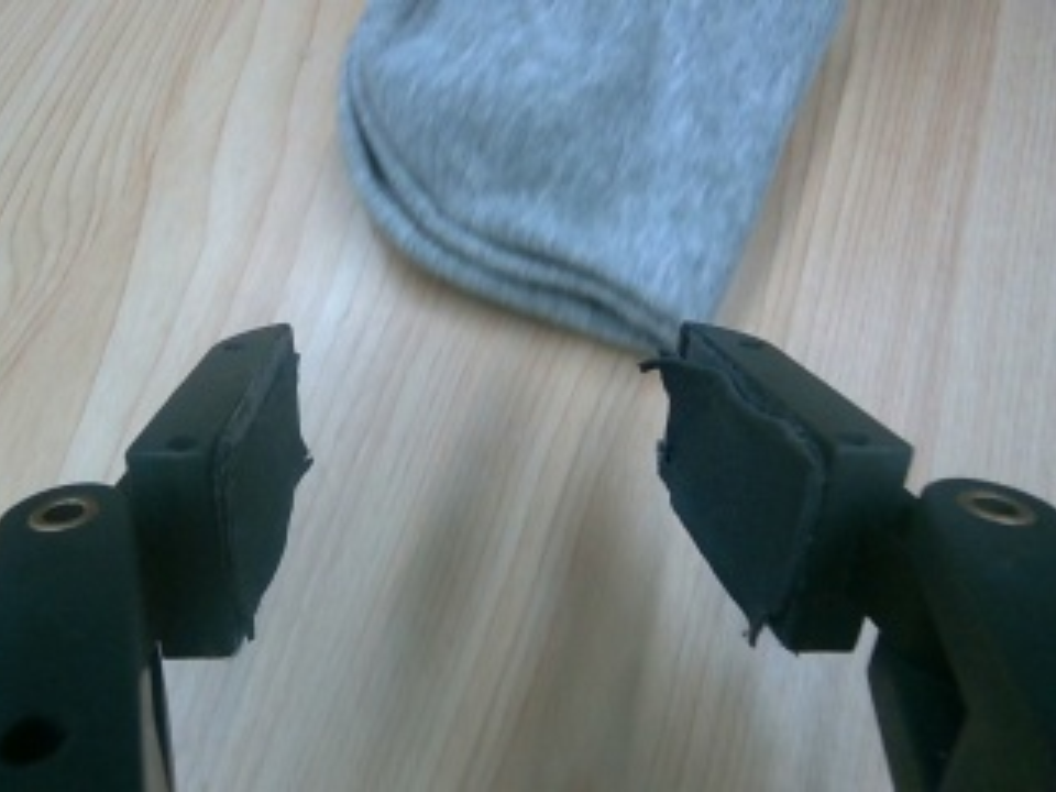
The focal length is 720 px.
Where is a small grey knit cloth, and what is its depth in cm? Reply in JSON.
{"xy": [569, 123], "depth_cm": 13.4}
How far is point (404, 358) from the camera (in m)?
0.14
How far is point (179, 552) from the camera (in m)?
0.07
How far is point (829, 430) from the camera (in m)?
0.07
